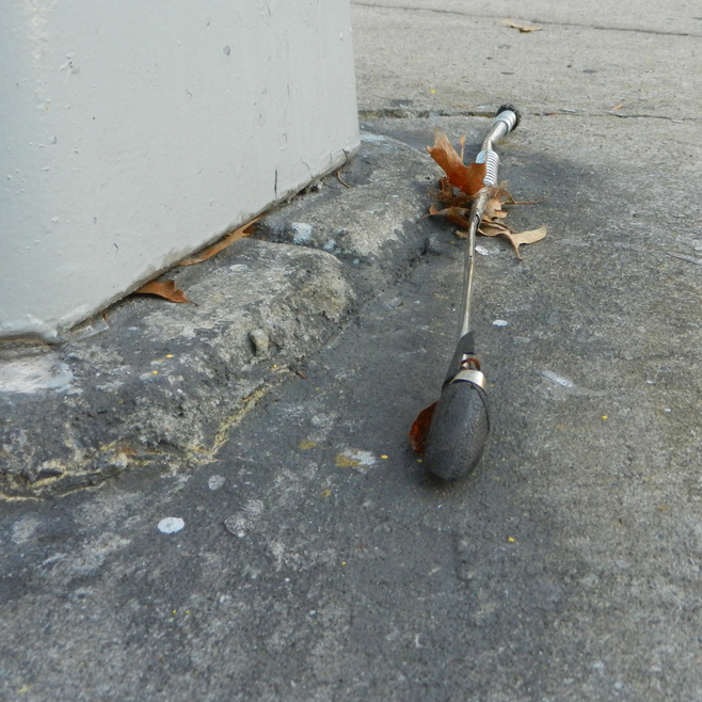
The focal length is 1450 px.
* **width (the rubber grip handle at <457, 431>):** 3.0 cm
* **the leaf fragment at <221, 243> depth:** 91.4 cm
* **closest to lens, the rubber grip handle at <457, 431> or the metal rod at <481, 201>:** The rubber grip handle
